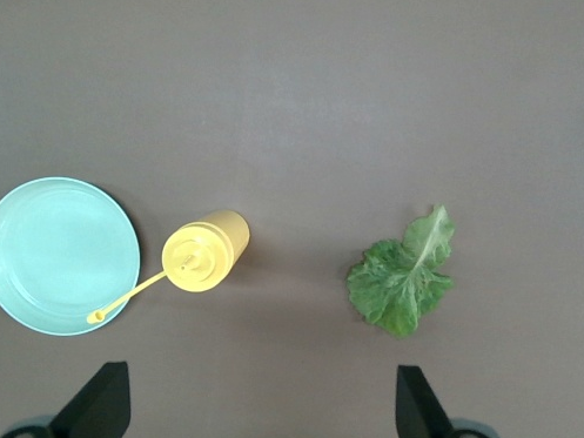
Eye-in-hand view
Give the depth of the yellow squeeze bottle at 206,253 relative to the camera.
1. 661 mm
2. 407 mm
2
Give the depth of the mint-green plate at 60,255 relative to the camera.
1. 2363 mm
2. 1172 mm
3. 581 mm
3
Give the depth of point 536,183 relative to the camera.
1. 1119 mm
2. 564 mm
2
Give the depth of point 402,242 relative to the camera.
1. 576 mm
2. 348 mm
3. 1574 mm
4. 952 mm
1
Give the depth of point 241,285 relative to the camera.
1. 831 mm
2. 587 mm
2
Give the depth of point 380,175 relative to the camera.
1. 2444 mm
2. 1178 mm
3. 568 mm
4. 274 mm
3
